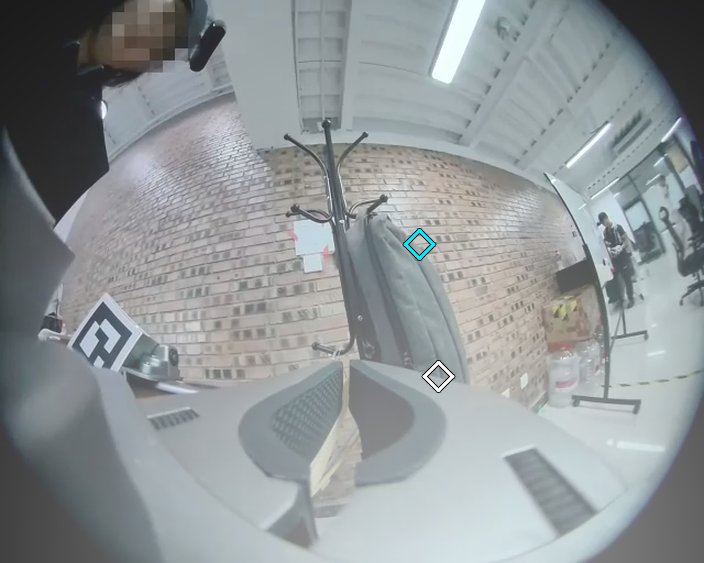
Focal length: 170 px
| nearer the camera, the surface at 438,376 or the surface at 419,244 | the surface at 438,376 |
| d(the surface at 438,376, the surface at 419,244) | 0.839 m |
